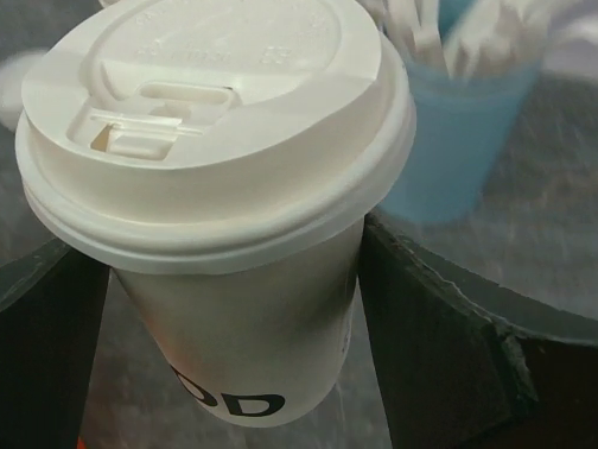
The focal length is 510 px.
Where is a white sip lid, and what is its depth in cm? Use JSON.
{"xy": [217, 125], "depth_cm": 9.4}
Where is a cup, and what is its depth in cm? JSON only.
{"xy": [465, 109], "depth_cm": 32.5}
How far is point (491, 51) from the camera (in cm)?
27.2
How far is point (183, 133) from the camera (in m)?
0.094
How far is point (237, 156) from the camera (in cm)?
8.6
